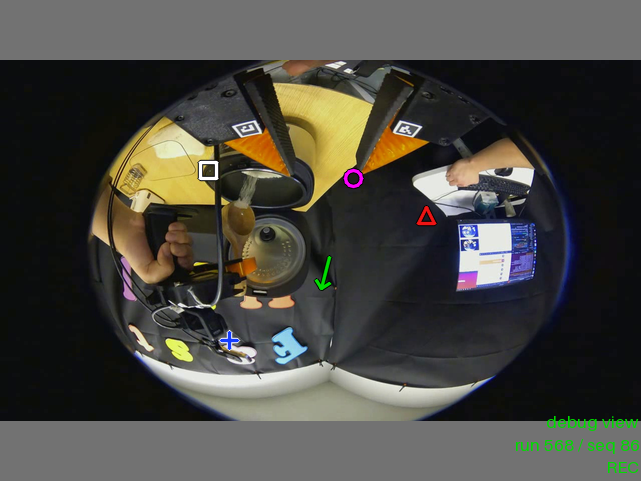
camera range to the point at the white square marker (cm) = 18.4
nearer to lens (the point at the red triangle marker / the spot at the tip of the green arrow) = point at the red triangle marker
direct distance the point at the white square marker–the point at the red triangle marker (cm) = 93.0
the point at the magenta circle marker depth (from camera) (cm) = 103.6
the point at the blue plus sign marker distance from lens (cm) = 59.0
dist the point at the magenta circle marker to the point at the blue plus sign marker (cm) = 141.6
